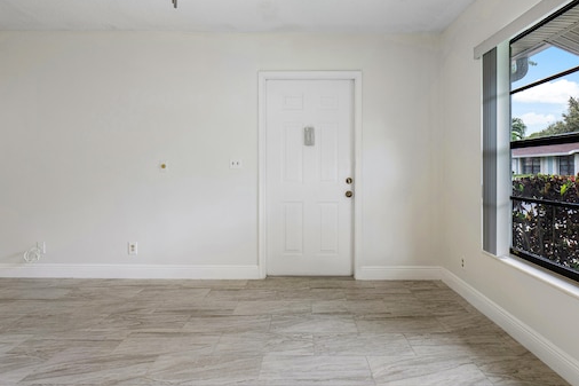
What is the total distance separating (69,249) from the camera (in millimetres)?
3809

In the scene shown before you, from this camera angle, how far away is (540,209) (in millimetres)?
2224

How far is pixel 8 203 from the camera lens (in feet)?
12.5

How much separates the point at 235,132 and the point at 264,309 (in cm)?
178

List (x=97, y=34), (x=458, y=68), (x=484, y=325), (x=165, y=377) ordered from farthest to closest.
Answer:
1. (x=97, y=34)
2. (x=458, y=68)
3. (x=484, y=325)
4. (x=165, y=377)

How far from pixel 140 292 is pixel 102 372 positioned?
1326 mm

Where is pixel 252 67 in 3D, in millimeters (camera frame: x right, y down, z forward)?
(-382, -1318, 3581)

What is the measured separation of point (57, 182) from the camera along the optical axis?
149 inches

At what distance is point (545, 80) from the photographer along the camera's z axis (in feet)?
6.88

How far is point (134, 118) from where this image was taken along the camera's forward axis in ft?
12.1

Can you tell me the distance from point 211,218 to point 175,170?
0.62 meters

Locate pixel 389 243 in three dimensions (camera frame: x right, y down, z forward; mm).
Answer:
(1058, 523, 3615)

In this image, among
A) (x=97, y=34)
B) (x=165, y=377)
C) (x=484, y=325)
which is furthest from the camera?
(x=97, y=34)

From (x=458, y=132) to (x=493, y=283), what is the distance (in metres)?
1.35

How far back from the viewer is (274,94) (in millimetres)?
3662

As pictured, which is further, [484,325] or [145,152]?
[145,152]

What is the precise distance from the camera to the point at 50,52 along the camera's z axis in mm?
3690

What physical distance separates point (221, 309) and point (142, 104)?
2.24m

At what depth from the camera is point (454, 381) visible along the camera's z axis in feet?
6.20

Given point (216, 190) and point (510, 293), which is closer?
point (510, 293)

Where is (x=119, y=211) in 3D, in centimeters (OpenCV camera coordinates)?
(-176, 18, 376)

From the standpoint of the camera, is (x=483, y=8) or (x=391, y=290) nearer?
(x=483, y=8)

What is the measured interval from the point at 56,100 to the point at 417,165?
3826mm
